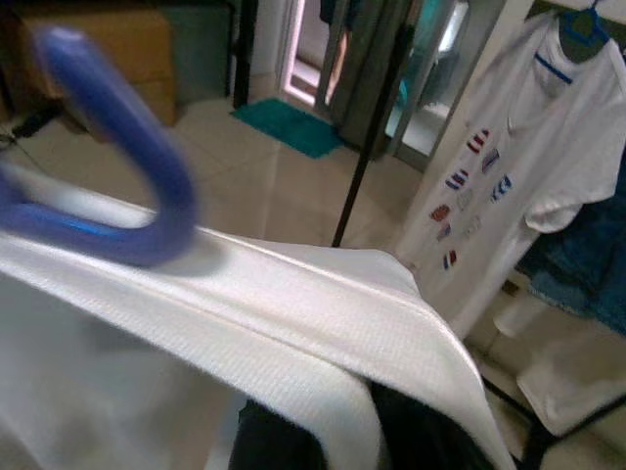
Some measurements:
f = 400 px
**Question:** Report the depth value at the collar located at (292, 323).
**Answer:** 71 millimeters

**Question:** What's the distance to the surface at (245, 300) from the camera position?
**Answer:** 73 millimeters

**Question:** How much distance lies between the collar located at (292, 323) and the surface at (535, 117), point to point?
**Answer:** 694 millimeters

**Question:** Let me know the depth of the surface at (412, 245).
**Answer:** 933 millimeters

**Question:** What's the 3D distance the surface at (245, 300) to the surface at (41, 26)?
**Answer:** 1477 millimeters

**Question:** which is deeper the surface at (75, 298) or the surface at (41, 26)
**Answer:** the surface at (41, 26)

